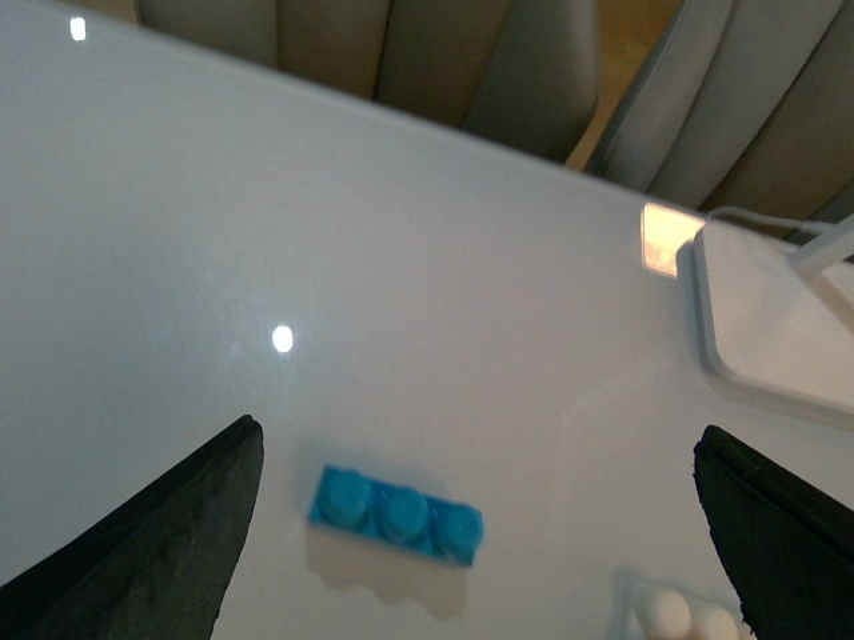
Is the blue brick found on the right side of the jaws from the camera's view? No
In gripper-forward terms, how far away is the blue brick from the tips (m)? 0.149 meters
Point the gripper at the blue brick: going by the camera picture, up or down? Down
